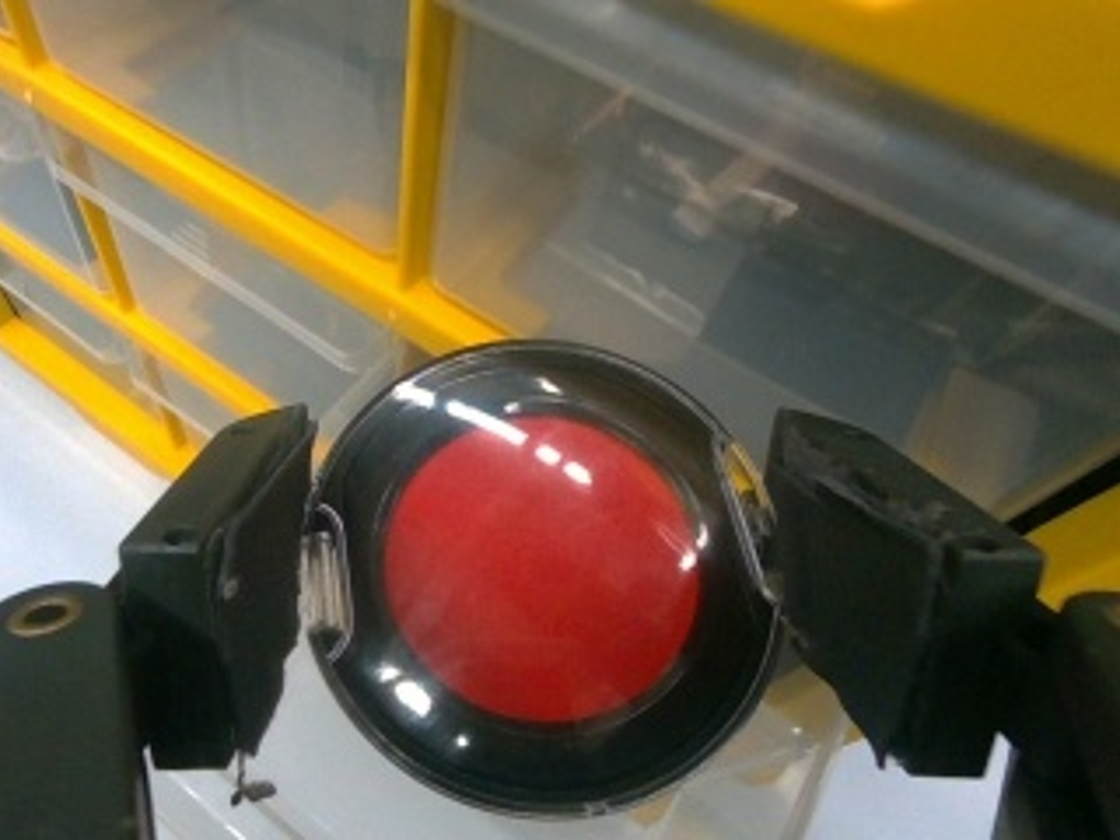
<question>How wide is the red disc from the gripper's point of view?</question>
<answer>1.3 in</answer>
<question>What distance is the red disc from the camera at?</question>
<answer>3.1 in</answer>
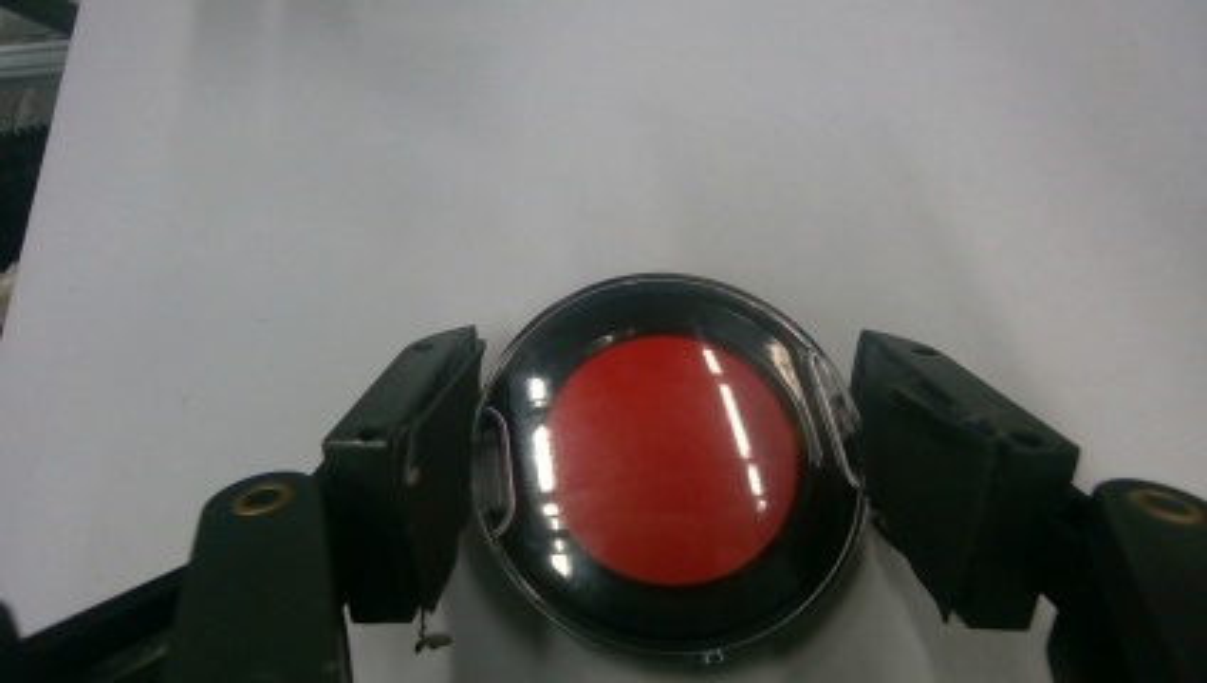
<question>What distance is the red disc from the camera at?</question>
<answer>3.8 in</answer>
